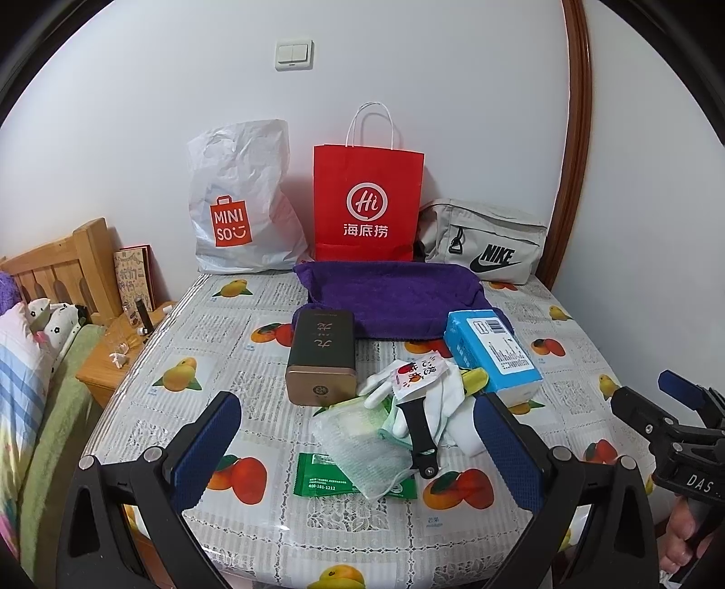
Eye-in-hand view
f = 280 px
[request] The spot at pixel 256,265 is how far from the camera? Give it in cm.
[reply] 55.3 cm
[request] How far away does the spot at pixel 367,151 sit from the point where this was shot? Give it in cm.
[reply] 49.0 cm
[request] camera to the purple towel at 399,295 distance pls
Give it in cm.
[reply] 54.3 cm
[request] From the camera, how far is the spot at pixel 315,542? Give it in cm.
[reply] 19.2 cm
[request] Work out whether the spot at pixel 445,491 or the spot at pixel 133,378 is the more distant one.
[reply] The spot at pixel 133,378
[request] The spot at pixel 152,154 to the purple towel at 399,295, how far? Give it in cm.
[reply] 78.2 cm
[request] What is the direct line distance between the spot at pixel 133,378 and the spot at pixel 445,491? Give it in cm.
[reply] 45.3 cm
